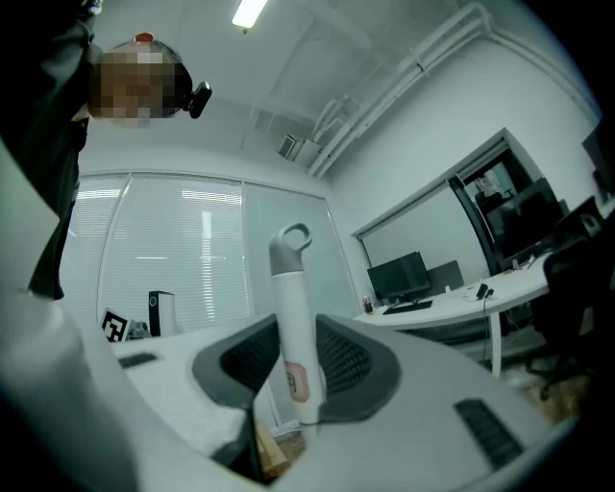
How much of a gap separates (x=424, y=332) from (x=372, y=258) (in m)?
1.23

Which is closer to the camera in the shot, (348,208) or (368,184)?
(368,184)

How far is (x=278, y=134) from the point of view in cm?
221.1

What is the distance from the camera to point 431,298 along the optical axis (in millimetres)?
995

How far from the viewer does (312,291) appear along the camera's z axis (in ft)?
4.42

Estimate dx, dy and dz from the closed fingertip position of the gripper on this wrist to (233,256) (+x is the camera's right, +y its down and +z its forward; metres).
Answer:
(-0.543, 0.032, 0.993)

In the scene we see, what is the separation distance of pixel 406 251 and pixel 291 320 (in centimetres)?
181.7

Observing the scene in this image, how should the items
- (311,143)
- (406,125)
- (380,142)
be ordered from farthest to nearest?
(311,143)
(380,142)
(406,125)

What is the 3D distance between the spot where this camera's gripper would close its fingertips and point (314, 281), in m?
1.34

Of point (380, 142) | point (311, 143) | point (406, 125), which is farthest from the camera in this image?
point (311, 143)

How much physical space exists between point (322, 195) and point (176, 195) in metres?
1.76

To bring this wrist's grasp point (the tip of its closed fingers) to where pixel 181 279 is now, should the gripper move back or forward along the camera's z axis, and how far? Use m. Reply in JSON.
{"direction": "forward", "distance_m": 0.731}

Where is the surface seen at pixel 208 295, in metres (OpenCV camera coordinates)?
(-0.661, 0.354, 0.895)

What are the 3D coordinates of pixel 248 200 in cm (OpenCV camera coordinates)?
(-54.1, -45.7, 139.1)

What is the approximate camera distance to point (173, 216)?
3.115 feet

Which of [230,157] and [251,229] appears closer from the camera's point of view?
[251,229]

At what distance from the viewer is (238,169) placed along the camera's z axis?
57.71 inches

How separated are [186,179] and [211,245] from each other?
0.76 metres

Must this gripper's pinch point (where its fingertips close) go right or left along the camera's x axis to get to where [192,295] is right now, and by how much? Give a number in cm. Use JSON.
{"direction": "left", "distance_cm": 74.7}

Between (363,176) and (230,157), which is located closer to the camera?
(230,157)

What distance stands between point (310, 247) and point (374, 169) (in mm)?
1303

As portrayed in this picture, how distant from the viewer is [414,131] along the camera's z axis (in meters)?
1.13

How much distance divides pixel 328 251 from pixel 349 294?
55.2 cm

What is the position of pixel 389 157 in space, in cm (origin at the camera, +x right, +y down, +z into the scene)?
(105.7, -106.5, 143.8)

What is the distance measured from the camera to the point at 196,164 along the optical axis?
1.22 meters

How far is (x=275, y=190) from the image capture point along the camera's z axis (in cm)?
163.0

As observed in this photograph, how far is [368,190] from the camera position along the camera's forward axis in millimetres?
1727
